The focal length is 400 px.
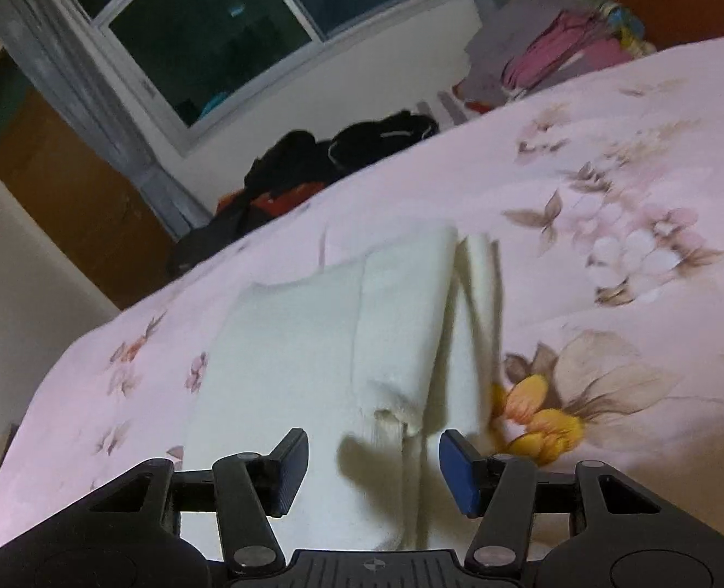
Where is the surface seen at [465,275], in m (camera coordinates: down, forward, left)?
(-0.012, 0.246, -0.064)

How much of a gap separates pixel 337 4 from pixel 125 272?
76.55 inches

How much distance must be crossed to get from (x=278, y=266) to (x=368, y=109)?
1550 millimetres

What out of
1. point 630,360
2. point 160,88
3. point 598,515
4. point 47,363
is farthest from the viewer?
point 47,363

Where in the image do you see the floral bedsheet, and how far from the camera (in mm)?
(649, 181), 228 mm

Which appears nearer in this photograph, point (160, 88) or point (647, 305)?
point (647, 305)

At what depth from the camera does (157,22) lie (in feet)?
4.810

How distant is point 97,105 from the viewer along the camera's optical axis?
1.516 metres

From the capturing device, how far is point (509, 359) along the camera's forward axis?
20.2 centimetres

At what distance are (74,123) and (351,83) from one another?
4.535ft

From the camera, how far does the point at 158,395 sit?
1.207 ft

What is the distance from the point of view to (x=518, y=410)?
17.8cm

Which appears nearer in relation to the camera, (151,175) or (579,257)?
(579,257)

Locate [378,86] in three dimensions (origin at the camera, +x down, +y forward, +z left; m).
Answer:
(-0.941, 1.672, -0.066)

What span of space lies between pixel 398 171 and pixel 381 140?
78.5 centimetres

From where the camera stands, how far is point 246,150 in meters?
1.862

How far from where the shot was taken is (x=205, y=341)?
1.279ft

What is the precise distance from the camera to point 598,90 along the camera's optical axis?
13.79 inches
